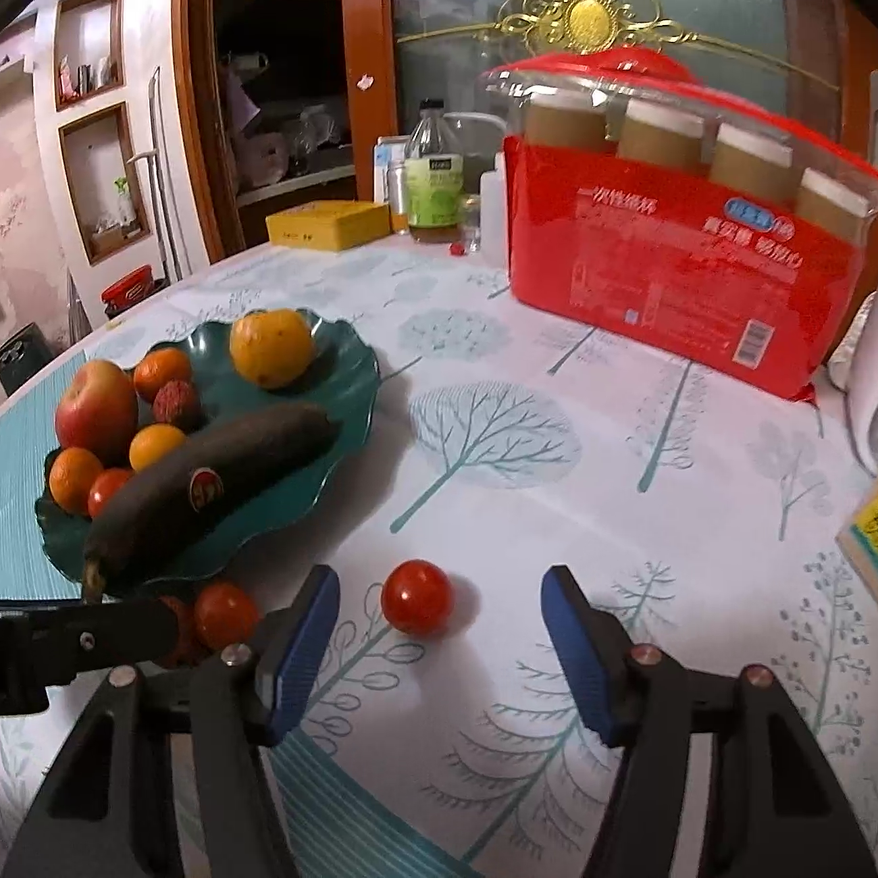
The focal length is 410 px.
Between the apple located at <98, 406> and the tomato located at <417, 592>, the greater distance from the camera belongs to the apple.
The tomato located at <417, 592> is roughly 3 cm across.
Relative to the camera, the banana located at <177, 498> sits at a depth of 16 cm.
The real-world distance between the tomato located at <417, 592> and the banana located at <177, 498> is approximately 12 cm.
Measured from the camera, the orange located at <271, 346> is 22 cm away.
